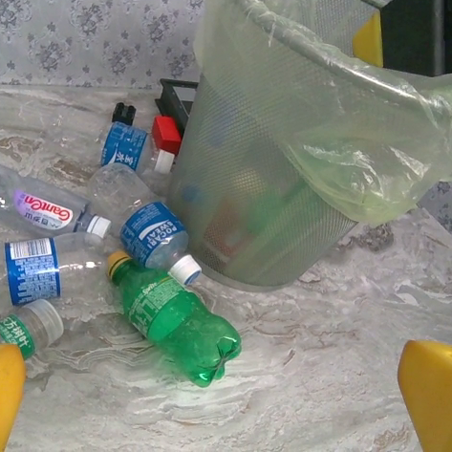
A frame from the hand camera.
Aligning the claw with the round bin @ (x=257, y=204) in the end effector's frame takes 5 centimetres to the right and 6 centimetres down.
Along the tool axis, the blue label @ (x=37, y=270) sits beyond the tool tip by 21 centimetres.
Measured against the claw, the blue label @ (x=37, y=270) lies left.
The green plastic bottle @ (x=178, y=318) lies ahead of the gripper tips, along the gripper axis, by 20 centimetres.
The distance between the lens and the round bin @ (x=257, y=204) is 35 centimetres.
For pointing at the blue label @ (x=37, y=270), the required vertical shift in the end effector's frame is down.
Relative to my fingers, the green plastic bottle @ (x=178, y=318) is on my left.
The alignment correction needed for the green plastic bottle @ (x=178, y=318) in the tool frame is 3 centimetres to the left and 15 centimetres down.
